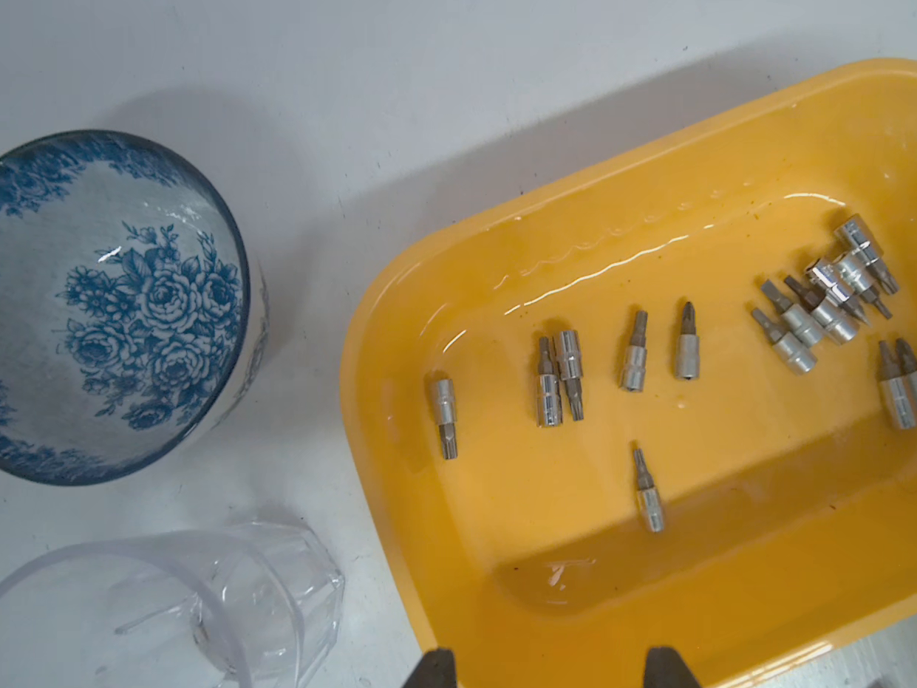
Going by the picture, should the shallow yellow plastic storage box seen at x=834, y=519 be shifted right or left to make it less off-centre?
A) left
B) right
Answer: A
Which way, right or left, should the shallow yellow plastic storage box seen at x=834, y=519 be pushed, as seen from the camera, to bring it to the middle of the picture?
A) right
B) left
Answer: B
